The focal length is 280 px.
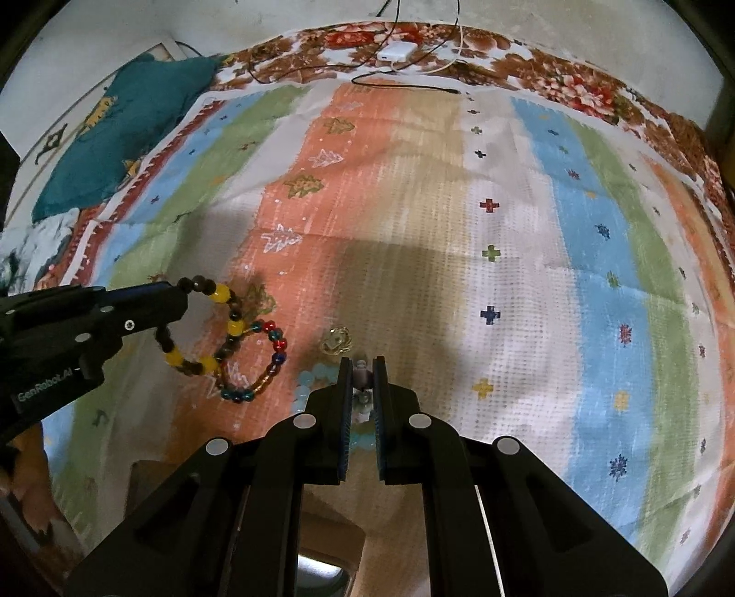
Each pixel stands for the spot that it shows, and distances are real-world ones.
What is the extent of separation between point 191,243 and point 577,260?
15.50 inches

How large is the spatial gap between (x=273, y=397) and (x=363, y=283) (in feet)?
0.37

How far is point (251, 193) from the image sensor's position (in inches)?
10.88

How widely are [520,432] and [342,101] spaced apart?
487 millimetres

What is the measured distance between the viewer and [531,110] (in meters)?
0.36

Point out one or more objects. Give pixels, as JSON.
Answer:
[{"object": "pale beaded bracelet", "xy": [362, 378]}]

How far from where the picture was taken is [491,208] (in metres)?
0.25

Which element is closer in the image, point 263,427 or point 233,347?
point 263,427

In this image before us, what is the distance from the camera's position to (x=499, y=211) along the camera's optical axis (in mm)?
244

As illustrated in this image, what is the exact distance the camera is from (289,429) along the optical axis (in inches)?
2.89

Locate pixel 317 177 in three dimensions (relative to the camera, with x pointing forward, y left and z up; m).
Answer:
(0.284, 0.054, 0.135)

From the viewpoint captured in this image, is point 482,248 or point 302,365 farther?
point 482,248

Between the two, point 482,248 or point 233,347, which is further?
point 482,248

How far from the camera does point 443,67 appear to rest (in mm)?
435

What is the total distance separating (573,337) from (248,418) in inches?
10.18

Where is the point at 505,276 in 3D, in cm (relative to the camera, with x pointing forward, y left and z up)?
(21.4, -11.5, 2.0)

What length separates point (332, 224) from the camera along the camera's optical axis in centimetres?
25.5

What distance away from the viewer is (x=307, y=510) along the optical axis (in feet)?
0.49
